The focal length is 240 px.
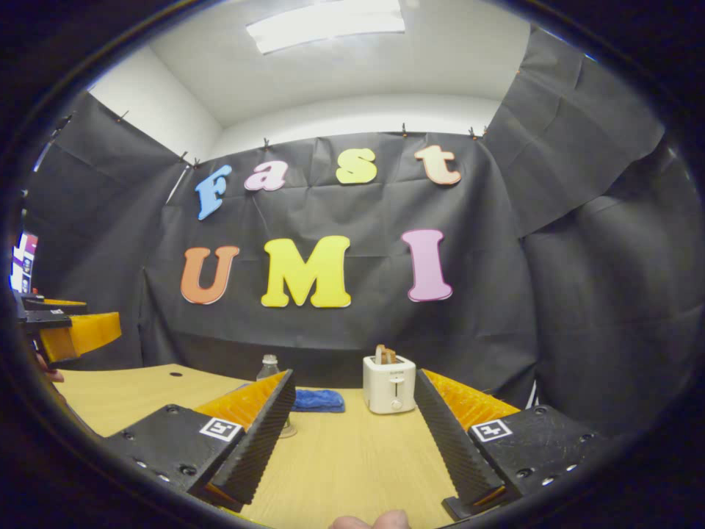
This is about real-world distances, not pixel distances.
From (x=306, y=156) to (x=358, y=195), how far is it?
47.8 centimetres

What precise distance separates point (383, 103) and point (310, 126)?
88.8cm

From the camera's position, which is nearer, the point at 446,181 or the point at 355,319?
the point at 355,319

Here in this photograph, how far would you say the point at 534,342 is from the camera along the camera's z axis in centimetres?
59.1

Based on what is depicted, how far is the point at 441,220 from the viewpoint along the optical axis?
0.878m

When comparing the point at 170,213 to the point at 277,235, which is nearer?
the point at 277,235

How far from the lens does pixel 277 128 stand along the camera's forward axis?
2.144m

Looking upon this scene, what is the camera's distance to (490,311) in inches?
28.44

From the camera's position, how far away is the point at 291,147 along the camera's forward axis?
4.170ft

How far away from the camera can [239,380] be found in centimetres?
76.7

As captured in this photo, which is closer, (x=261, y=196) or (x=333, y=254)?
(x=333, y=254)

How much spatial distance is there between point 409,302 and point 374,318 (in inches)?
5.50

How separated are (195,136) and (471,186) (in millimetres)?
3028

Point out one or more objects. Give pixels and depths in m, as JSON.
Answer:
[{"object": "toaster", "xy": [389, 383], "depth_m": 0.514}]

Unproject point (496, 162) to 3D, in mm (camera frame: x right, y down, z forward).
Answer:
(734, -608, 941)

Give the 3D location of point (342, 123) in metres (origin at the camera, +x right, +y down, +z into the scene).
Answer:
(-0.109, -1.608, 1.978)

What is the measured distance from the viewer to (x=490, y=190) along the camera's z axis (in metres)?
0.886

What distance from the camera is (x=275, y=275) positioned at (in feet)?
2.979
